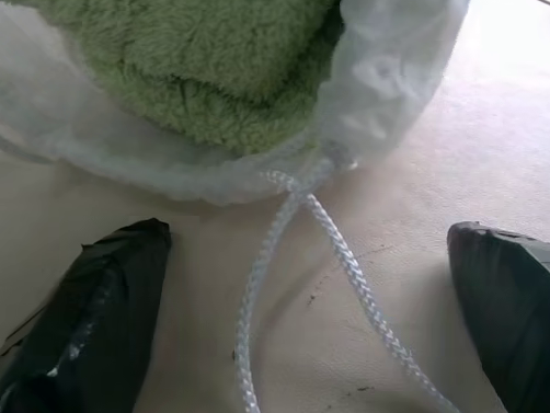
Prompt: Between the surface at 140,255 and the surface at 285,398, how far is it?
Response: around 0.041 m

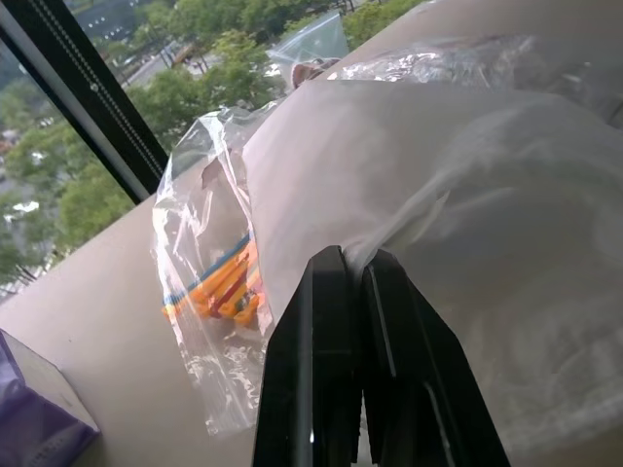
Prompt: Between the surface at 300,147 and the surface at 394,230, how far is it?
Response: around 0.066 m

